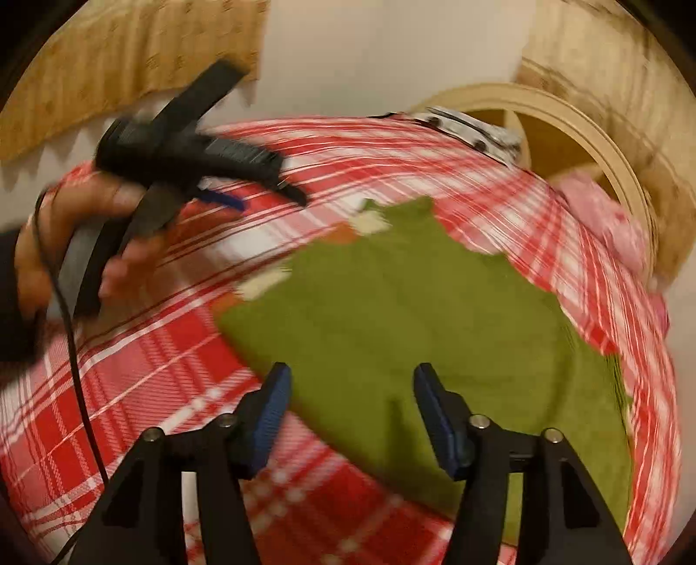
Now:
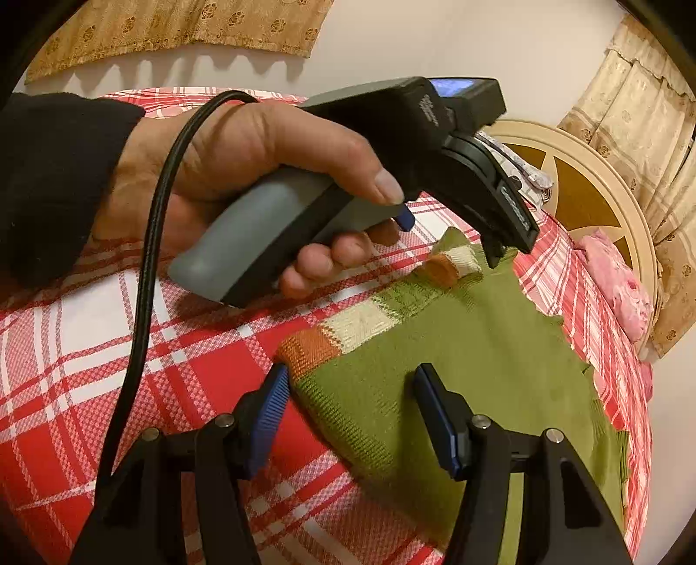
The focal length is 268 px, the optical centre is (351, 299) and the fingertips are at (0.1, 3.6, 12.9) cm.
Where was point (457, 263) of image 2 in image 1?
[361, 226]
